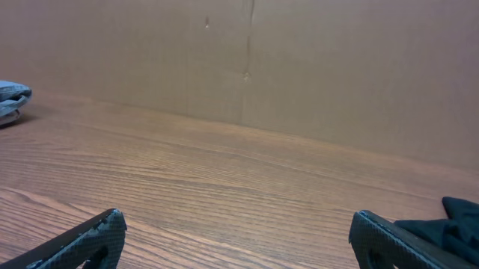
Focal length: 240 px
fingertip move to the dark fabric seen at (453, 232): Right 286 mm / down 182 mm / forward 167 mm.
